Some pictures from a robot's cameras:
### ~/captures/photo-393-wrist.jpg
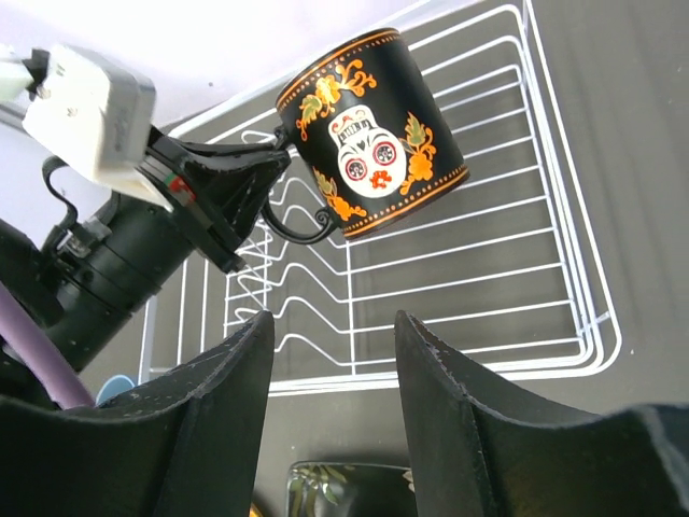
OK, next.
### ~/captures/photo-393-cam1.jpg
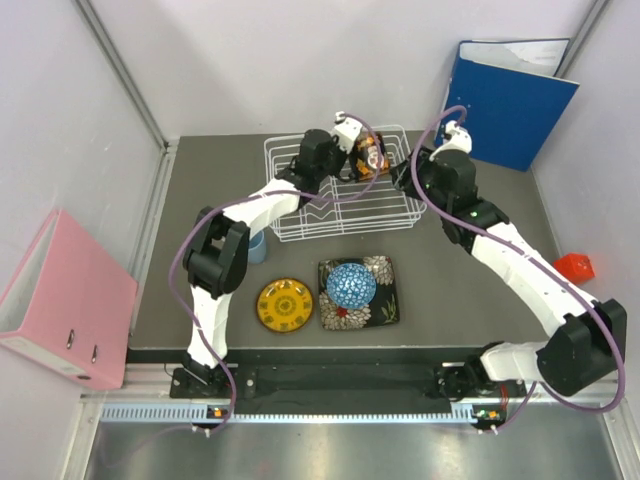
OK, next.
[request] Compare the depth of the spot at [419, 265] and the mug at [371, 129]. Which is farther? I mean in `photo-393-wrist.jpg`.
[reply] The spot at [419, 265]
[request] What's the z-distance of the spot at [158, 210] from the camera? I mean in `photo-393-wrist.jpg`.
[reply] Around 237 mm
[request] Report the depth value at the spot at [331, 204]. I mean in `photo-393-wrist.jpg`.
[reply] Around 290 mm
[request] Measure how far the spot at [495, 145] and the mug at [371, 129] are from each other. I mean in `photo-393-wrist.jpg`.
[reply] Around 191 mm
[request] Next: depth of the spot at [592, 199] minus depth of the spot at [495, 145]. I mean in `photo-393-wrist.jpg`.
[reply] Around -53 mm
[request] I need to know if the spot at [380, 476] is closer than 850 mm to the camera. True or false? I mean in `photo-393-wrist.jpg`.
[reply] True
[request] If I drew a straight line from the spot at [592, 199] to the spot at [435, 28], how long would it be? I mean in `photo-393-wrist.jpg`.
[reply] Around 270 mm
